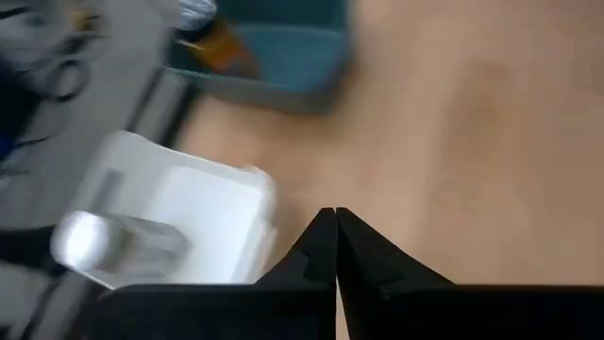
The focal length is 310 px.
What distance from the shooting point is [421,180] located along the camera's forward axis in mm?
294

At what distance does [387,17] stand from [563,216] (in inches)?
10.80

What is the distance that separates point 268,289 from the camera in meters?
0.035

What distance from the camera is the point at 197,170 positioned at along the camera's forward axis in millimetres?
367

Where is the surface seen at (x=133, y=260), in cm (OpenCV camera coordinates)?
(-15.5, 7.9, 27.5)

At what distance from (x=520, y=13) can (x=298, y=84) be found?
0.247 metres

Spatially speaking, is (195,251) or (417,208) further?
(195,251)

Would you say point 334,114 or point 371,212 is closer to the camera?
point 371,212

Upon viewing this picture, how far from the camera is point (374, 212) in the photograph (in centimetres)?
29.7

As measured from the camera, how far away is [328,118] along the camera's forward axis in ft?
1.123

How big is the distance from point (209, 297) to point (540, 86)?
14.24 inches

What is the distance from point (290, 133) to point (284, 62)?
9.8cm

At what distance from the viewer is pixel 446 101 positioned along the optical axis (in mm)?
311

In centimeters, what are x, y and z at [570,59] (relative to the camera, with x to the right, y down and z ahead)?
(25.5, -10.9, 29.0)

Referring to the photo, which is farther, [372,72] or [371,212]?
[372,72]

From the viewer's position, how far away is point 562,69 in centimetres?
29.0

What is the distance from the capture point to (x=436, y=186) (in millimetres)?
289
